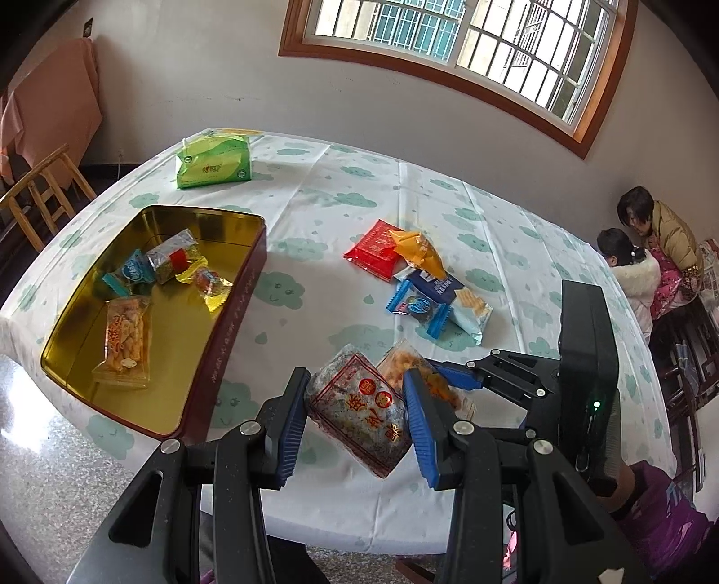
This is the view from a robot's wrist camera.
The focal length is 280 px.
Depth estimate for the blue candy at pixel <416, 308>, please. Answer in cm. Around 28.3cm.
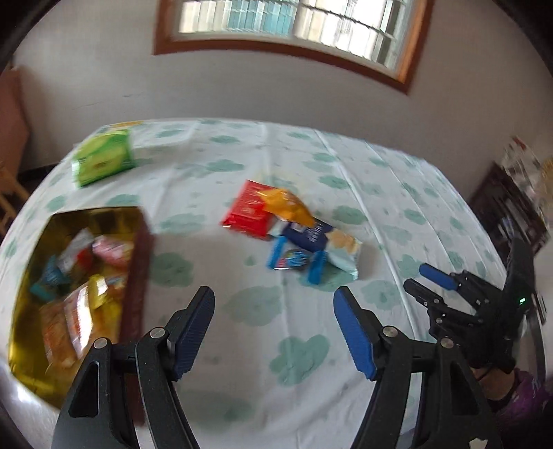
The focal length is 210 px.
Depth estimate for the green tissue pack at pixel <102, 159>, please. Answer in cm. Around 28.1cm.
